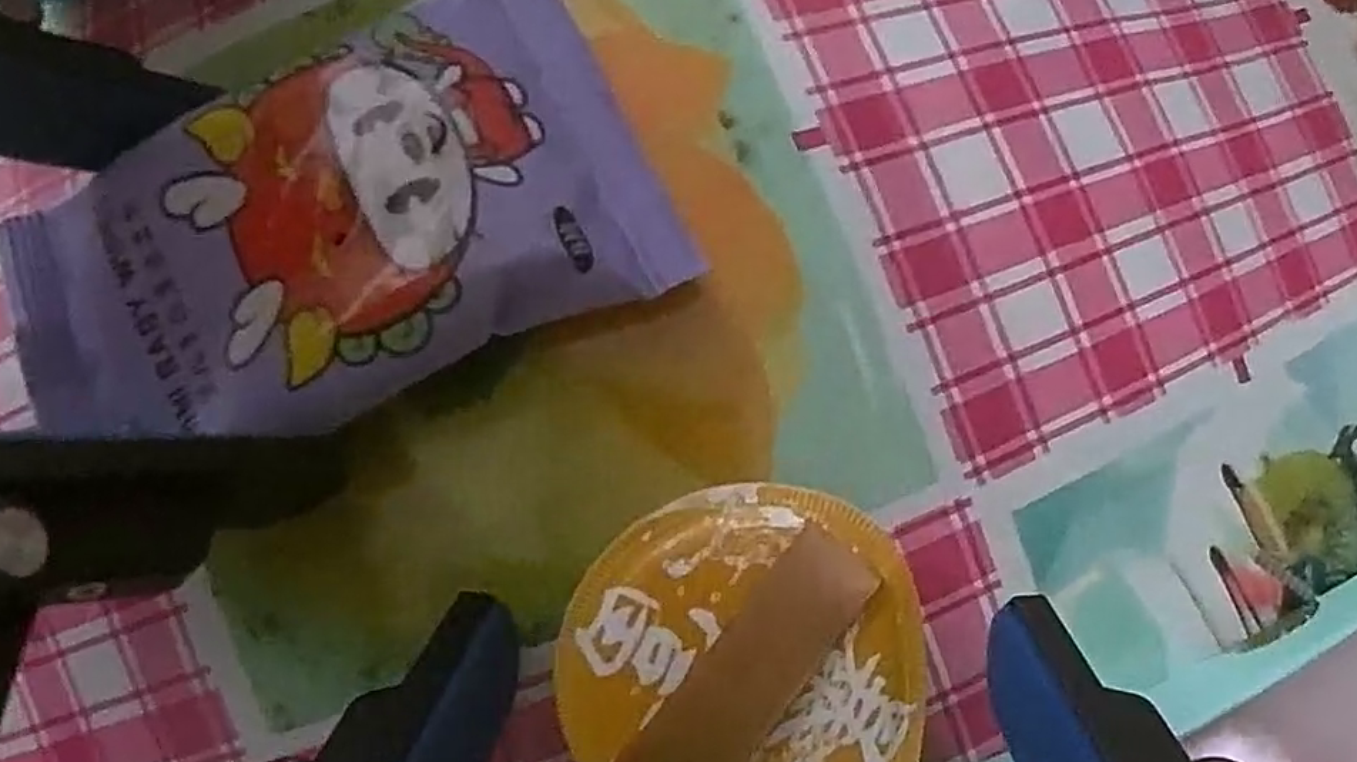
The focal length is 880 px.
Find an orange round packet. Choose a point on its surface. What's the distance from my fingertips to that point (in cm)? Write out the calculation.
Where the fingertips would meet: pixel (755, 616), depth ≈ 12.9 cm
Orange round packet: pixel (647, 607), depth ≈ 10.8 cm
Forward = object depth − fingertip depth = 10.8 − 12.9 = -2.1 cm
Right of the fingertips ≈ -1.4 cm
Down from the fingertips ≈ -0.7 cm
Distance = √(forward² + right² + down²) = √((-2.1)² + (-1.4)² + (-0.7)²) = 2.6 cm
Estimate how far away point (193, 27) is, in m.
0.125
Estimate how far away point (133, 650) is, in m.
0.112
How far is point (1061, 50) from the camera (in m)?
0.147
